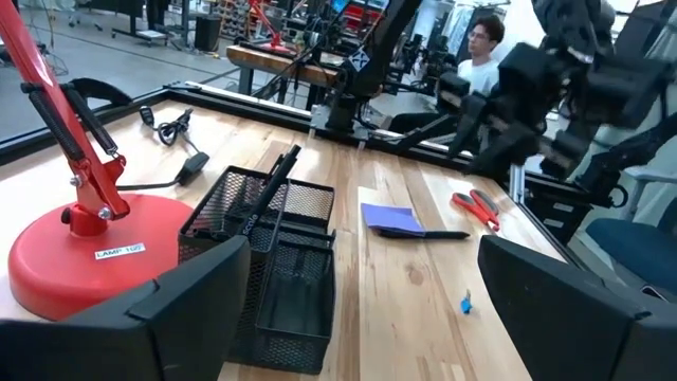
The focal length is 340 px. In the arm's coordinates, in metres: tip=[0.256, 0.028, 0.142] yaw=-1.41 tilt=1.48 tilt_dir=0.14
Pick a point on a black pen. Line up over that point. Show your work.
Black pen: at (425, 235)
Spot straight below the gripper: below the picture
Offset right in the picture ≈ 0.141 m
Offset up in the picture ≈ 0.300 m
Picture right, in the arm's axes = (cos(yaw), sin(yaw)) = (cos(-1.41), sin(-1.41)) = (0.160, -0.987)
Picture up, in the arm's axes = (-sin(yaw), cos(yaw)) = (0.987, 0.160)
Move = offset right × picture right + offset up × picture up = 0.141 × (0.160, -0.987) + 0.300 × (0.987, 0.160) = (0.319, -0.091) m
New position = tip + move = (0.256, 0.028) + (0.319, -0.091) = (0.575, -0.063) m
Length of the move = √(0.319² + (-0.091)²) = 0.332 m
Lined up to begin with (within 0.02 m)? 0.332 ≥ 0.02, so no
